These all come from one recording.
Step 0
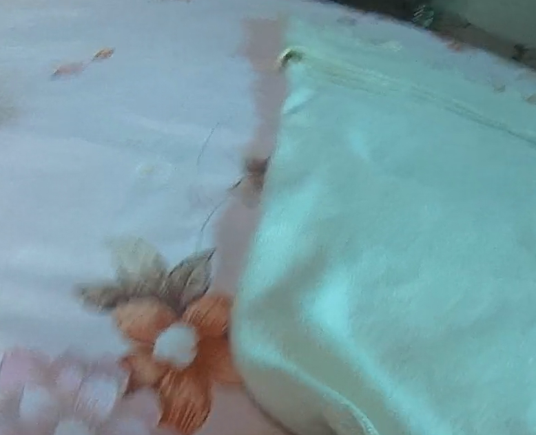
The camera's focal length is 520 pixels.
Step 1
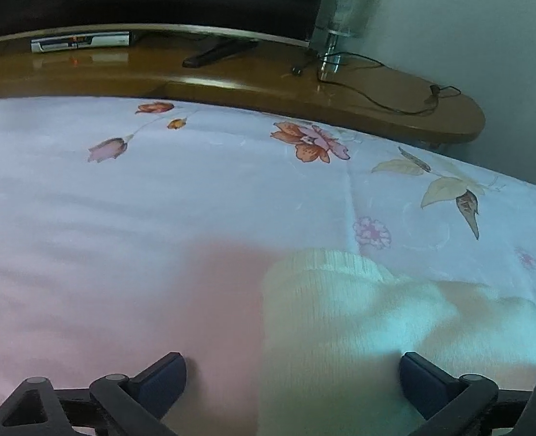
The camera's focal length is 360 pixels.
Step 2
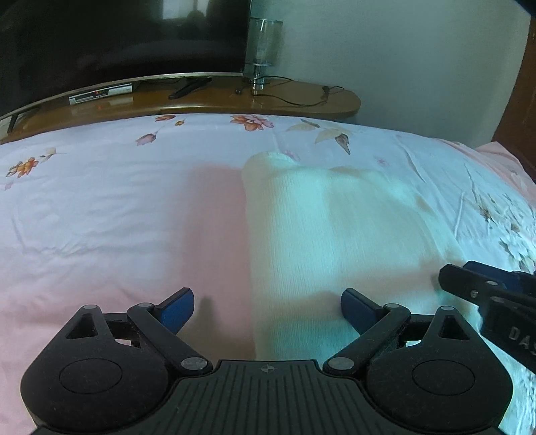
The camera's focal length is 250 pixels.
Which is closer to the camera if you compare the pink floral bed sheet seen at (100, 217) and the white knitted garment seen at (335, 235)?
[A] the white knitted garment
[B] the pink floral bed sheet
[A]

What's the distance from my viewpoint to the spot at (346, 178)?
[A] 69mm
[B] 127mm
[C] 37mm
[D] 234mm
[D]

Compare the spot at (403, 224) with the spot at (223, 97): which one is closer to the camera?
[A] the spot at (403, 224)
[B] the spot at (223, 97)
[A]

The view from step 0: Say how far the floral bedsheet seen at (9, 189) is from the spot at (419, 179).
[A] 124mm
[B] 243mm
[B]

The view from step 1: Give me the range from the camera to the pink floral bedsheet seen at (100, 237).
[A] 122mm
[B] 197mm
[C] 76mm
[B]

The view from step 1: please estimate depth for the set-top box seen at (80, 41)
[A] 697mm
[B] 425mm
[A]

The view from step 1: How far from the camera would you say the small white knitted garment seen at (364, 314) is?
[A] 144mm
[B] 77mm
[A]

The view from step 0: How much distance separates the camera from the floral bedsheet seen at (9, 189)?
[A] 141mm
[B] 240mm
[B]

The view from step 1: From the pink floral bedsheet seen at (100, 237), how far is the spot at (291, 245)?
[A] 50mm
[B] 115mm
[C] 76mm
[B]

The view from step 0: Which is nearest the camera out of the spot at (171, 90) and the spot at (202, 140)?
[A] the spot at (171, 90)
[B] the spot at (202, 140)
[B]

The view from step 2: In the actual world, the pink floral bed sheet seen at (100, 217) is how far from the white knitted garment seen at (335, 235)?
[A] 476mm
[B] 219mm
[B]

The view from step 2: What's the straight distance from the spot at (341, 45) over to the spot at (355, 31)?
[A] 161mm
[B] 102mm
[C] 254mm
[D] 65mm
[B]

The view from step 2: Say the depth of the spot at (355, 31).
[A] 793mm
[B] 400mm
[A]

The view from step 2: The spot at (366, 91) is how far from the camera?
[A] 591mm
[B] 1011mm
[B]

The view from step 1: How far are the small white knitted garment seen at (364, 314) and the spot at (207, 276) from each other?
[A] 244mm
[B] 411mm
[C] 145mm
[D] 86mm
[D]

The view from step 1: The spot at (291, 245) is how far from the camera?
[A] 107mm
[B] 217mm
[B]

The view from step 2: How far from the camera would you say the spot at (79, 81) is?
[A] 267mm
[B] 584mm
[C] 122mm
[B]

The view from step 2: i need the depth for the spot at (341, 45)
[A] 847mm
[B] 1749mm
[A]

